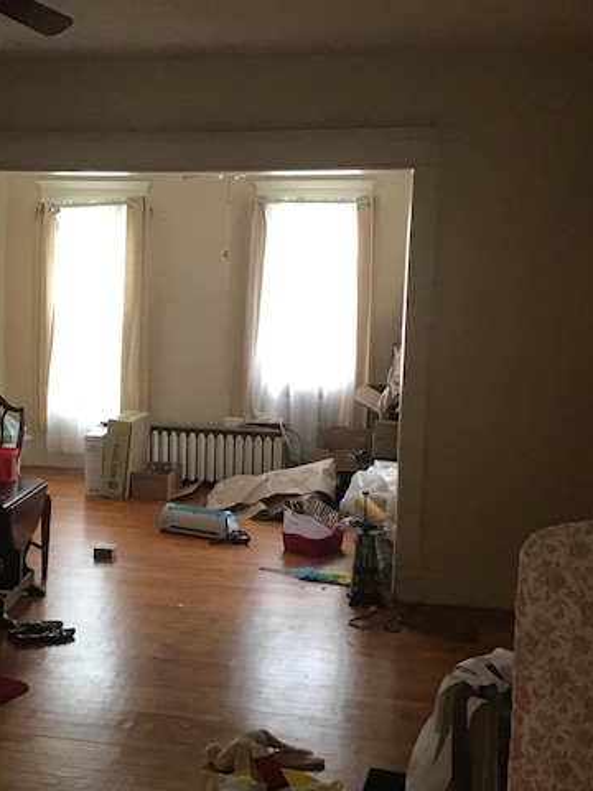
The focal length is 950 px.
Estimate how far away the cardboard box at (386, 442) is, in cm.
594.5
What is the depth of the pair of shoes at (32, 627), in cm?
395.9
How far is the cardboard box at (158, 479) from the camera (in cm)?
675.8
